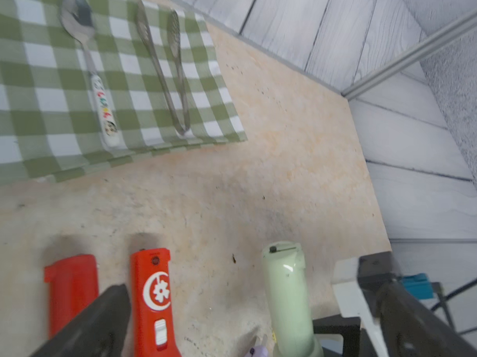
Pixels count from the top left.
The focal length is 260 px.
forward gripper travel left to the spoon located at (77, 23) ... 26.6 cm
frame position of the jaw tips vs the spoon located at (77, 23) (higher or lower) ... lower
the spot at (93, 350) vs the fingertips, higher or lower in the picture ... lower
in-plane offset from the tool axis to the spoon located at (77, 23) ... 19.5 cm to the left, then 6.8 cm up
